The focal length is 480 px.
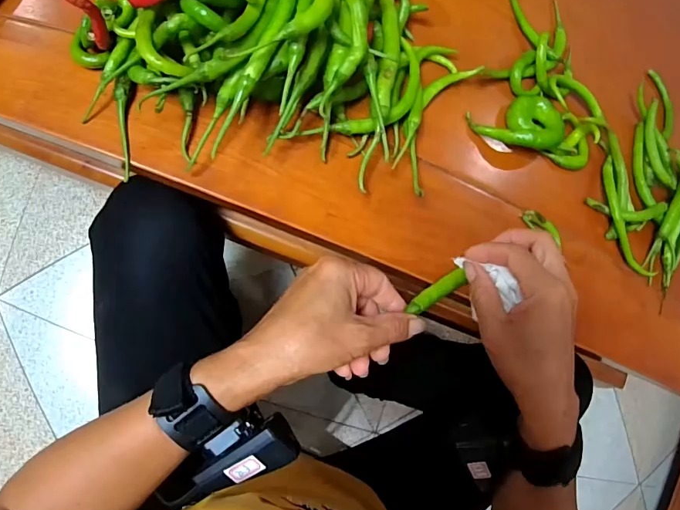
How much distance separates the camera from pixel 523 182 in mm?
376

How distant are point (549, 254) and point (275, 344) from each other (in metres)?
0.191

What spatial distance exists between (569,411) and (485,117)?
24.0 cm

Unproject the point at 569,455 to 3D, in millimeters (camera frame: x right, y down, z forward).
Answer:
(162, 139, 285)

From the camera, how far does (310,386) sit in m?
0.869

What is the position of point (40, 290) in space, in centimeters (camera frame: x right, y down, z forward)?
(-57.6, 6.1, 78.4)

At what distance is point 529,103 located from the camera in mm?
361

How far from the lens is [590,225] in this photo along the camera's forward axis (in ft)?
1.279

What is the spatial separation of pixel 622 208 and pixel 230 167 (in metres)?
0.341

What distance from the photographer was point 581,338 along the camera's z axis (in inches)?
14.81

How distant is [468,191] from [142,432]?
0.286m

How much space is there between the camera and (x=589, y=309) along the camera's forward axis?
1.246ft

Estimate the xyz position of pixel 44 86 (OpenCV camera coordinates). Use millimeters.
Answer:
(-234, -137, 308)

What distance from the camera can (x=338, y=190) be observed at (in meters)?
0.339

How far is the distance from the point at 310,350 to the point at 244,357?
0.037 metres

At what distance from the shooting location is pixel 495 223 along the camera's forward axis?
0.360m

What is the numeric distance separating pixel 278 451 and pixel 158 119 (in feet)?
0.799

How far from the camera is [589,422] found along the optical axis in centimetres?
101.8
